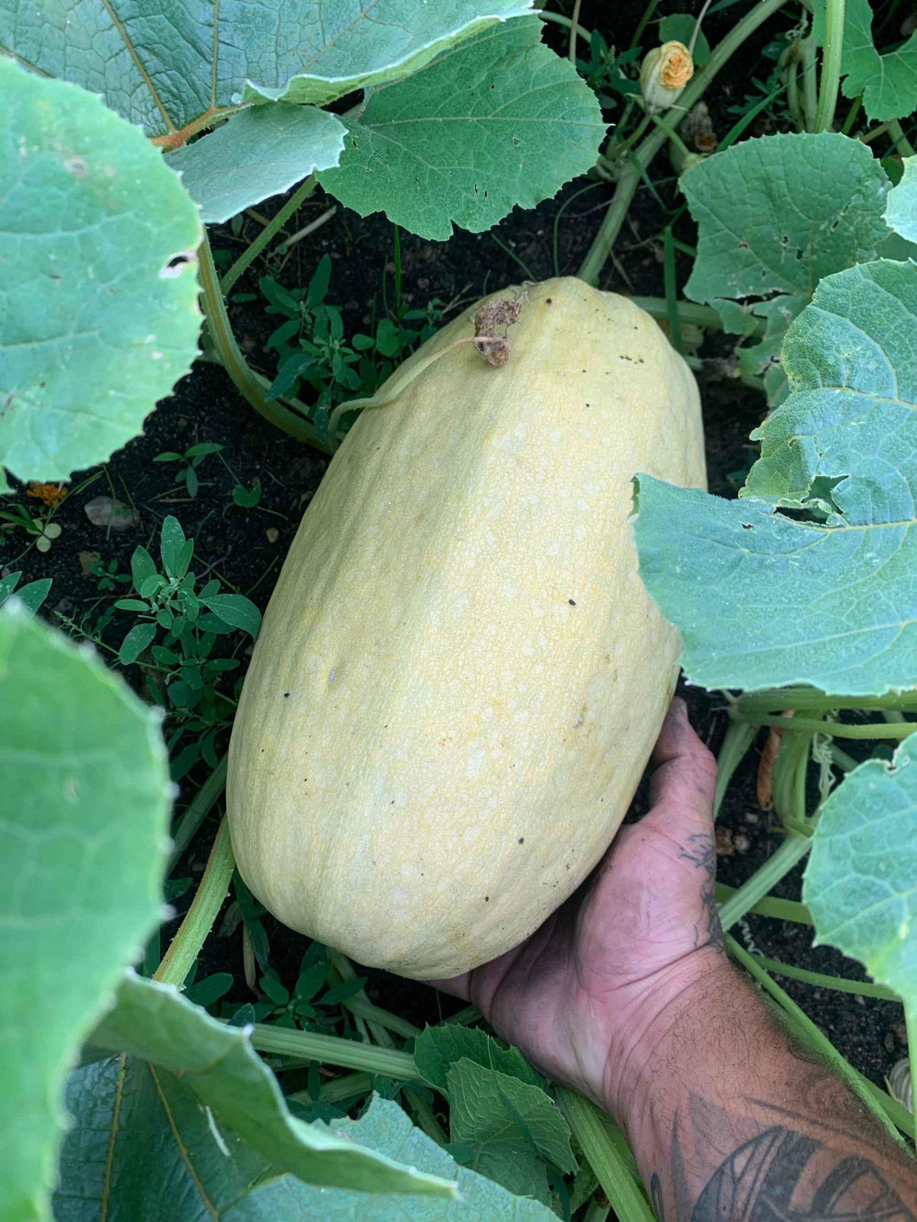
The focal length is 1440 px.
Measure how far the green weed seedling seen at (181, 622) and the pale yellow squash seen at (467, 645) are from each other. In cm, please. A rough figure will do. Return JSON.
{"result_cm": 18}
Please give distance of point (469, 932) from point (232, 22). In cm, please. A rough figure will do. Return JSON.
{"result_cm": 43}
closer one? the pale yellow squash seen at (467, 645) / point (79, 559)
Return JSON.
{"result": "pale yellow squash seen at (467, 645)"}
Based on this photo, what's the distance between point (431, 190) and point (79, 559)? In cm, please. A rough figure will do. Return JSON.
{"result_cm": 29}
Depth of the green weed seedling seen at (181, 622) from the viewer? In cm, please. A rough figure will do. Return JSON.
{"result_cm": 75}
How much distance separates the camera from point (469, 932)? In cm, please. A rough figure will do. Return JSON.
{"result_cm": 69}
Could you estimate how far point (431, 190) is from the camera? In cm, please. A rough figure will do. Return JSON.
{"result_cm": 69}
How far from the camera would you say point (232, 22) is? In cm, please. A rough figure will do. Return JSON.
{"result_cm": 63}
